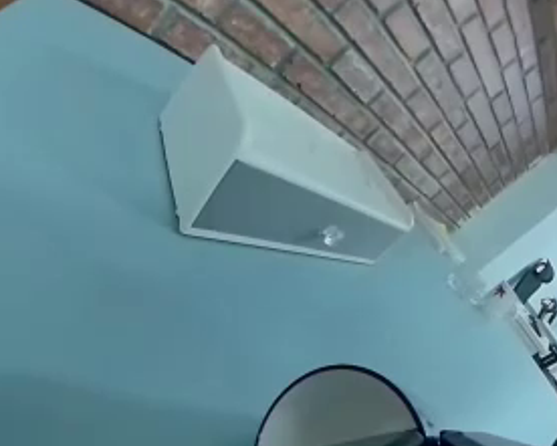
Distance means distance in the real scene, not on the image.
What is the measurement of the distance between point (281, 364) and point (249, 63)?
44.7 cm

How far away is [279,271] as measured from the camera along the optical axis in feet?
0.831

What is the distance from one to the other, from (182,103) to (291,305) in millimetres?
184

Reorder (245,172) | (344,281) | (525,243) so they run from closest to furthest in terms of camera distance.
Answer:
(245,172) → (344,281) → (525,243)

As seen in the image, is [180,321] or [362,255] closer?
[180,321]

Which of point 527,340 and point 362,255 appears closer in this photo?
point 362,255

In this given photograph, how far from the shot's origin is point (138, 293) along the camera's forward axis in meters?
0.169

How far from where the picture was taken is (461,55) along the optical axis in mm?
524

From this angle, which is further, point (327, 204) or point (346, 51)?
point (346, 51)

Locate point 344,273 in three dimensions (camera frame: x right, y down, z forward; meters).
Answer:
(0.066, 0.052, 0.315)

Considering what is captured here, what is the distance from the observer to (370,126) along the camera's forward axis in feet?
2.025

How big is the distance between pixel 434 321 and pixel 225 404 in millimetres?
339

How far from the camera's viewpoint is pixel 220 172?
0.646 ft

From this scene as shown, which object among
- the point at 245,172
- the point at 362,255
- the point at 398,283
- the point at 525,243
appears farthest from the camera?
the point at 525,243

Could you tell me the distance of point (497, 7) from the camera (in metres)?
0.446

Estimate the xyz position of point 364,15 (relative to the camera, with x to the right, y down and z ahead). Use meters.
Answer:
(0.106, -0.338, 0.455)

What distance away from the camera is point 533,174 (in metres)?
0.841

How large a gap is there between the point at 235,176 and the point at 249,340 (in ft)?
0.320

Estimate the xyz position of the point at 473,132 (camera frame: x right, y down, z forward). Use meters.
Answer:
(0.475, -0.263, 0.683)

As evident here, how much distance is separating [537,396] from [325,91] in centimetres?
77.4

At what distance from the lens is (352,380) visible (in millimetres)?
114

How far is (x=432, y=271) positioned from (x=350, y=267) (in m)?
0.304

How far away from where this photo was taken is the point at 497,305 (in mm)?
571
